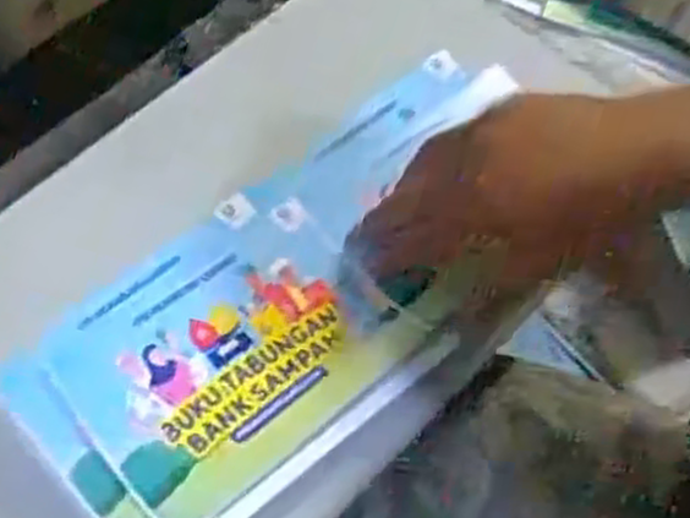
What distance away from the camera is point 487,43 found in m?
0.622

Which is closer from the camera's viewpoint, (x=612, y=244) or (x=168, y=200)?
(x=612, y=244)

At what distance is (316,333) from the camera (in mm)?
481

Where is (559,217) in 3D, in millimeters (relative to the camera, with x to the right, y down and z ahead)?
(105, -20, 478)

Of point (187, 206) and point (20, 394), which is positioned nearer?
point (20, 394)

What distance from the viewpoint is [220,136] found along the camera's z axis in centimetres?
59.8

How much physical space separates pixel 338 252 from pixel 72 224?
0.163 meters

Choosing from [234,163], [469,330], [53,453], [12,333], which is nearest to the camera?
[53,453]

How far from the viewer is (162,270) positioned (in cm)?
48.2

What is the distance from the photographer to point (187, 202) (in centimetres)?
58.5

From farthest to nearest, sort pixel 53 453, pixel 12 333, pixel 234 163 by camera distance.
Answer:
1. pixel 234 163
2. pixel 12 333
3. pixel 53 453

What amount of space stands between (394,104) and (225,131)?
11.4 centimetres

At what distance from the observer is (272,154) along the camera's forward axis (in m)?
0.605

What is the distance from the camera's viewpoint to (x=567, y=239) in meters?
0.483

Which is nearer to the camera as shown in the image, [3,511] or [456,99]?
[3,511]

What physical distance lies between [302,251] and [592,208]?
5.73 inches

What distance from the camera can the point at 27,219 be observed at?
547mm

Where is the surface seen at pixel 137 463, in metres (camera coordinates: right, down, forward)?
(-0.095, 0.093, 0.442)

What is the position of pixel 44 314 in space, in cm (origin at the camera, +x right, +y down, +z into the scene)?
(-17.0, 3.1, 55.0)

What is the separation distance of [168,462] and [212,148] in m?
0.221

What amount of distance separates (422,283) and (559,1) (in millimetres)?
252

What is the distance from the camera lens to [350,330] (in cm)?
48.2

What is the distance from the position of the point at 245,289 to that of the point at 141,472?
10.2 centimetres
